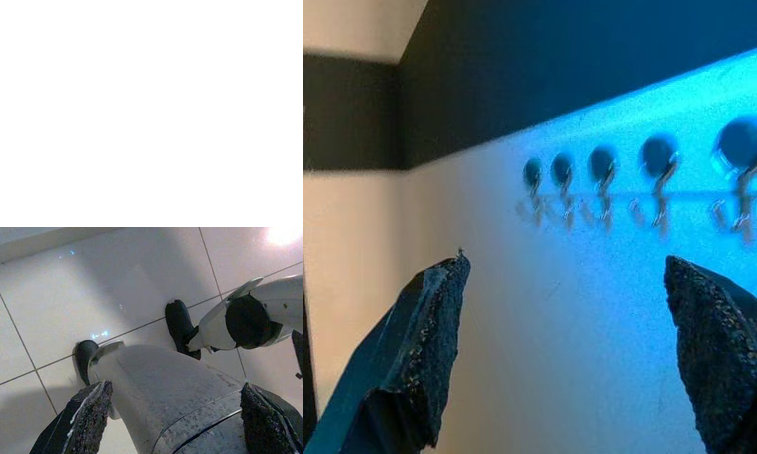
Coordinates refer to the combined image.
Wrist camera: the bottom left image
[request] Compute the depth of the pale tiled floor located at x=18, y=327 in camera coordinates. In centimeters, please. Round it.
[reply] Looks like 55 cm.
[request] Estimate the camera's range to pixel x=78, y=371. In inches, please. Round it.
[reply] About 24 in from the camera.
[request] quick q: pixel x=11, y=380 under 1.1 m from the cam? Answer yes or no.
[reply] yes
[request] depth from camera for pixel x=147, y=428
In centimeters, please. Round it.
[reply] 12 cm.
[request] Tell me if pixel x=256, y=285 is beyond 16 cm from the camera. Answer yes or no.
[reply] yes
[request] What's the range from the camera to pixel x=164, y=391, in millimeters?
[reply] Estimated at 131 mm.
